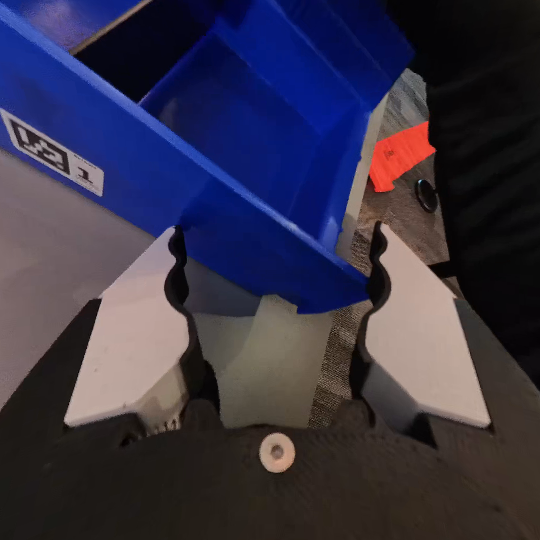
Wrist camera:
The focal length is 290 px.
> How far does point (x=200, y=313) lie from the point of view of this shot? Tell me briefly.
I'd estimate 18.1 cm.
> Would you say point (x=59, y=57) sits under 6 cm away from the camera?
no
> Tell me how far into the scene point (x=422, y=165) sits, measured from the camera. Tell me briefly.
Somewhere near 202.5 cm.
> please estimate depth for point (x=432, y=156)
Tell me briefly.
I'd estimate 215.9 cm.
